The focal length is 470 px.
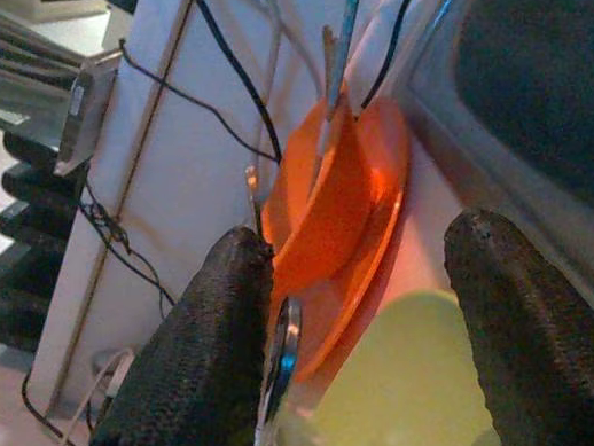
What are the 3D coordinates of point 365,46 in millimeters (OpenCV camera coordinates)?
(64, -167, 432)

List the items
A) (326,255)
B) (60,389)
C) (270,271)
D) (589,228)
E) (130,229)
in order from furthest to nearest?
(60,389) > (130,229) > (326,255) > (589,228) > (270,271)

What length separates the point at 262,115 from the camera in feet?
1.335

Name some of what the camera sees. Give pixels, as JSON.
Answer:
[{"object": "metal utensil handle", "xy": [281, 345]}]

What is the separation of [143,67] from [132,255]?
22.1cm

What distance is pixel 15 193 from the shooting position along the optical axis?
58.6 centimetres

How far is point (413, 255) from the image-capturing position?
248 millimetres

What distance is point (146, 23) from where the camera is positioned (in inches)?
16.43

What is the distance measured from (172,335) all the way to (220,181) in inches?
16.94

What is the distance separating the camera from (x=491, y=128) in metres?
0.246

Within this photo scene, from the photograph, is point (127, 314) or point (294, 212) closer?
point (294, 212)

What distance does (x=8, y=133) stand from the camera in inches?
21.21

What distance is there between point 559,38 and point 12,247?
702 mm

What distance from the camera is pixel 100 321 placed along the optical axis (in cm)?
61.2

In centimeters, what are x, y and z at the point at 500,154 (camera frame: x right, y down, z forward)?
(9.8, -3.3, 21.6)

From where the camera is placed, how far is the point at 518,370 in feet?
0.226

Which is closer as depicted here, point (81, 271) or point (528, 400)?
point (528, 400)

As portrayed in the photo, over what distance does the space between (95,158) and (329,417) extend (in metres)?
0.378
